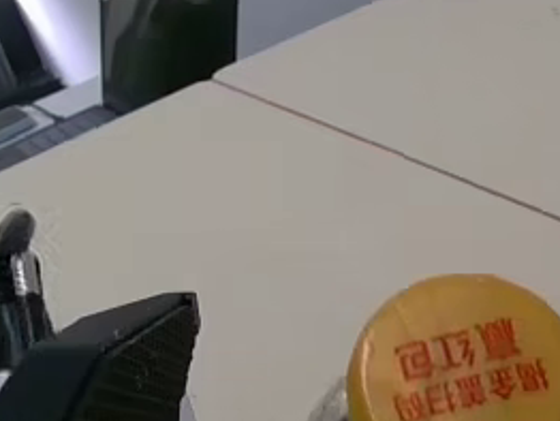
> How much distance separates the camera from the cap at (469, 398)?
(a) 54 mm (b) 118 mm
b
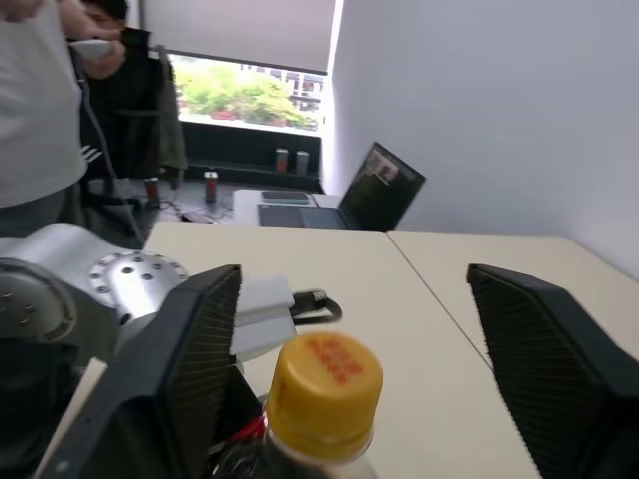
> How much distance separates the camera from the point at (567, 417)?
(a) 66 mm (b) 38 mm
a
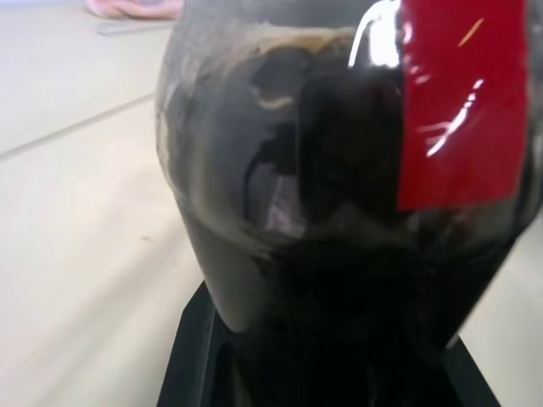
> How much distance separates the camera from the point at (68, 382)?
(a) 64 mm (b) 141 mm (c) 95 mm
b
